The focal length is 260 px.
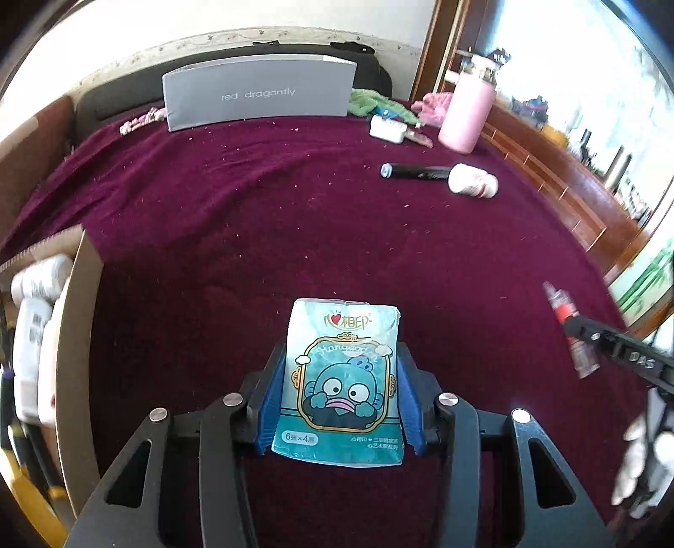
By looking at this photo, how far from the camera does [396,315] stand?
115 mm

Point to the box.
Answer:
[78, 337]

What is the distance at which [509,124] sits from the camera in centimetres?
69.5

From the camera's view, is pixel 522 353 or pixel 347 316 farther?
pixel 522 353

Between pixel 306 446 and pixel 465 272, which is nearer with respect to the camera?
pixel 306 446

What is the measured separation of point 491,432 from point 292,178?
23.6 cm

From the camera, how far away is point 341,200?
0.212m

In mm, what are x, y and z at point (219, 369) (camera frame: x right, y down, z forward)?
(-60, 43, 116)

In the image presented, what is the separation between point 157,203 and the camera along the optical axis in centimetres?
18.1

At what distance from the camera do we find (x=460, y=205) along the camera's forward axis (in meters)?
0.247

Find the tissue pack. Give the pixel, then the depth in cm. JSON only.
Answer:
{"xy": [342, 379], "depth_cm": 9.8}

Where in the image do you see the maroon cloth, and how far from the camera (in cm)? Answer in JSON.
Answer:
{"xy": [295, 219], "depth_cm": 18.9}

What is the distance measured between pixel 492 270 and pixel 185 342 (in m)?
0.232

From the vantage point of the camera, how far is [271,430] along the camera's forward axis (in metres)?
0.077

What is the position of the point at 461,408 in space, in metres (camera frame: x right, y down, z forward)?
(0.039, 0.039, 0.068)

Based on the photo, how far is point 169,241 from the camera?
0.159 metres

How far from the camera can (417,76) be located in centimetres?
113.3

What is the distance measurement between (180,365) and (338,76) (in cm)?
39.7

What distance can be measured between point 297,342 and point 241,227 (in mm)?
109

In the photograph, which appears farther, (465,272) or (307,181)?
(307,181)
